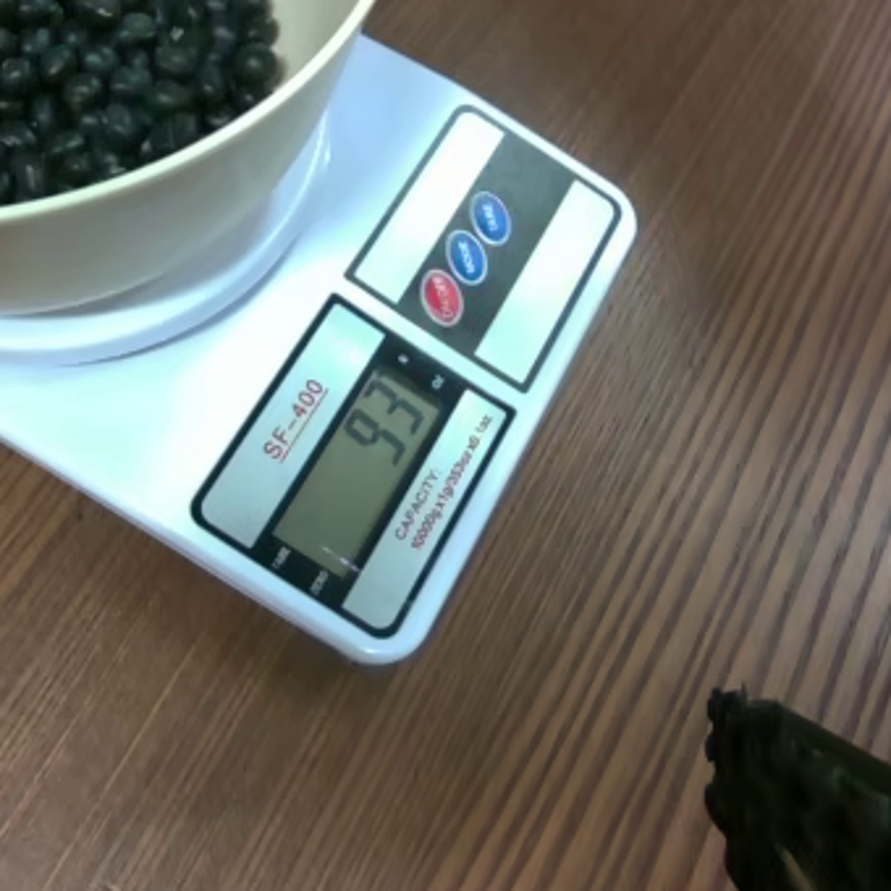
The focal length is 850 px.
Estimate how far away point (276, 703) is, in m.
0.207
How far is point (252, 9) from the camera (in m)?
0.210
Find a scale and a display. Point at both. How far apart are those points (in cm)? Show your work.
Scale: at (292, 402), depth ≈ 20.8 cm
Display: at (344, 496), depth ≈ 20.5 cm
Difference across the image ≈ 2.6 cm
Depth difference = 20.8 − 20.5 = 0.3 cm
Total distance = √(difference across the image² + depth difference²) = √(2.6² + 0.3²) = 2.6 cm
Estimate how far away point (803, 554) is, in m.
0.232
